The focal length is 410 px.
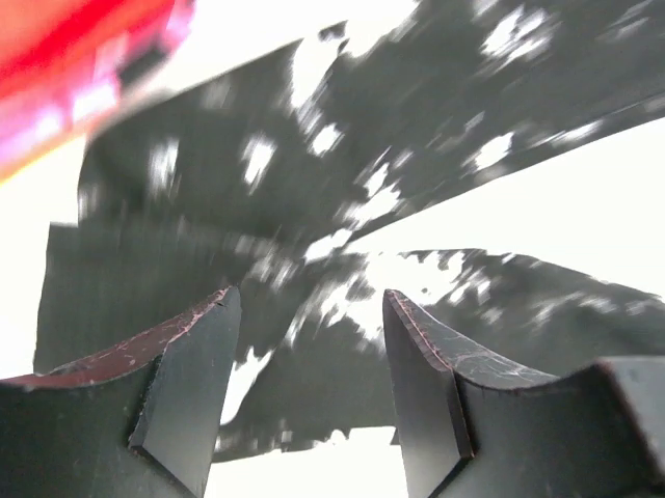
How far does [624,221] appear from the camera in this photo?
29.4 cm

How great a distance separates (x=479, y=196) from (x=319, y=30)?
0.513 ft

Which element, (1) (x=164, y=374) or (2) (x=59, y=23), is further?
(2) (x=59, y=23)

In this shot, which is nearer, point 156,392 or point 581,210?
point 156,392

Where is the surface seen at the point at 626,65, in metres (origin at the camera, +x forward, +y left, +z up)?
(0.274, -0.205, 0.127)

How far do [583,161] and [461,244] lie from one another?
0.103 meters

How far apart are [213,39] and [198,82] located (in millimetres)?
29

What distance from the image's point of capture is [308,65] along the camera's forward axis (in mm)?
269

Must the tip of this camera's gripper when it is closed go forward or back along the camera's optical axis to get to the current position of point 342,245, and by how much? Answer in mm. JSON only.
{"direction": "forward", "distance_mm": 142}

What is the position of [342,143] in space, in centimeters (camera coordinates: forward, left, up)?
(27.9, -1.2, 7.5)

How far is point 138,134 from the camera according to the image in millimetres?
274

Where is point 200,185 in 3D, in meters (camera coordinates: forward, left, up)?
(0.281, 0.086, 0.047)

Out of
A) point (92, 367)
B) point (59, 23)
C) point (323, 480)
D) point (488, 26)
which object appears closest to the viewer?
point (92, 367)

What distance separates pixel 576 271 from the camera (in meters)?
0.299

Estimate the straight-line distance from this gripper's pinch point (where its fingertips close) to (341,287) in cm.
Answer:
14.9

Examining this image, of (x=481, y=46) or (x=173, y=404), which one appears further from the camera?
(x=481, y=46)

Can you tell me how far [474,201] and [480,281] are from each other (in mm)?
59

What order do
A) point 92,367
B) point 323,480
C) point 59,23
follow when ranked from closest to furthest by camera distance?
point 92,367 → point 59,23 → point 323,480

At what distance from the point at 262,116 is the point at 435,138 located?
11.9 cm

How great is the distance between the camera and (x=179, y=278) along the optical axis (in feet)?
0.960

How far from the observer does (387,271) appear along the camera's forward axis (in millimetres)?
295

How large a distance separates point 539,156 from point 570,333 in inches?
5.38

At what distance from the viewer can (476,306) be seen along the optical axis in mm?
302

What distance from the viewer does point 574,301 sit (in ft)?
0.995

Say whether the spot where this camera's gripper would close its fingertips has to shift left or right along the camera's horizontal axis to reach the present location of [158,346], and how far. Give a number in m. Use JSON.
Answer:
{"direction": "left", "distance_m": 0.032}

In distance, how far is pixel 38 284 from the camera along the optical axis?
291 mm

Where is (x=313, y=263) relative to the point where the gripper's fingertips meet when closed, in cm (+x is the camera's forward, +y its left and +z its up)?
(14.4, 0.3, 1.0)
